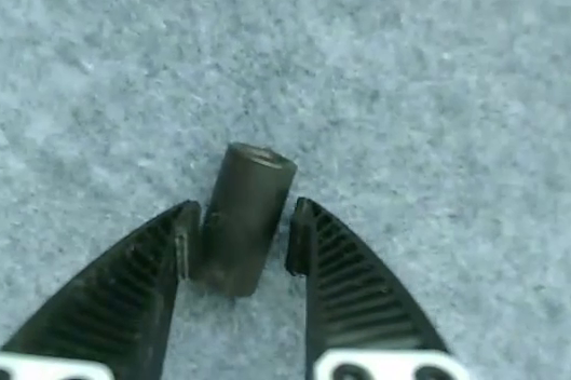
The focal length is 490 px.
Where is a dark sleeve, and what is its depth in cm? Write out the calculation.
Pixel: (250, 175)
Endpoints: (207, 208), (275, 231)
Span in the image = √((275 − 207)² + (231 − 208)²) = 72 px
Real span ≈ 1.7 cm
Distance from the camera = focal length × real span / span in the image = 490 × 1.7 / 72 = 11.6 cm
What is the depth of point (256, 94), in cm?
12.6
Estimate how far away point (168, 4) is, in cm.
12.7
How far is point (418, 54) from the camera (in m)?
0.120
